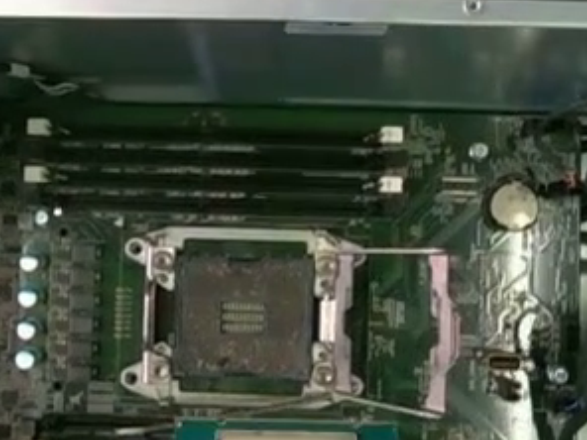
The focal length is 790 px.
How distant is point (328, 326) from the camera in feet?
1.091

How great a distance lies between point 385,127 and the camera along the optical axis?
32.8 cm

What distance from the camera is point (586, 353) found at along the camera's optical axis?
0.355 metres

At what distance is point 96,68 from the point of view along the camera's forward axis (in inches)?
11.93

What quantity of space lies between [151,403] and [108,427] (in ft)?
0.069

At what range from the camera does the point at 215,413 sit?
33.4 centimetres

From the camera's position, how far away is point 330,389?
33.1cm

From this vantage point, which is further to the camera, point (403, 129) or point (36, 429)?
point (403, 129)

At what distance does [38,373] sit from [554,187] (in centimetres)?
23.6

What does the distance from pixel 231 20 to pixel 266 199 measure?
0.496 ft

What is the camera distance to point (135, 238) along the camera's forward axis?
1.108 ft

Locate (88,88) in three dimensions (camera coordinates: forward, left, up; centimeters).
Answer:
(33.5, 8.9, 5.7)

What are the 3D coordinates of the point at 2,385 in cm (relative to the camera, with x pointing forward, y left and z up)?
(33.3, 12.7, -7.2)

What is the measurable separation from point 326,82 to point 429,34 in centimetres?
7.5

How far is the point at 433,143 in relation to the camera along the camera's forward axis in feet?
1.135

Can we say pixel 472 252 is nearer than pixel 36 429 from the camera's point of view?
No

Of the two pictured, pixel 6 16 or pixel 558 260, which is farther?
pixel 558 260
